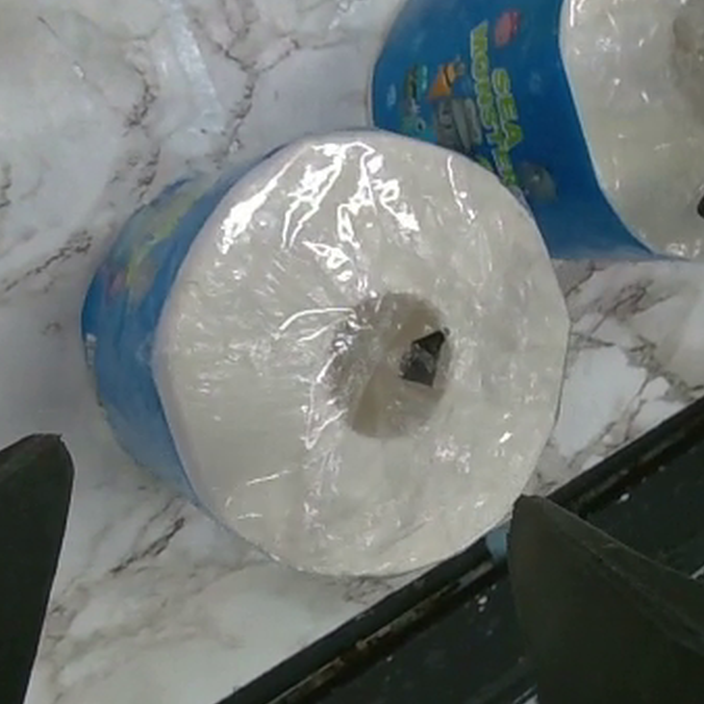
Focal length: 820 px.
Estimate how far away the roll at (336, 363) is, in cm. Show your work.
Actual size ≈ 10.4 cm
Edges: (266, 157), (406, 569)
Size in pixels = √((406 - 266)² + (569 - 157)²) = 435 px
Depth = focal length × actual size / size in pixels = 820 × 10.4 / 435 = 19.6 cm
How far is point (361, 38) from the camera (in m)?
0.292
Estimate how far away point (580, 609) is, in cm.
10.7
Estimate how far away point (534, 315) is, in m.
0.212
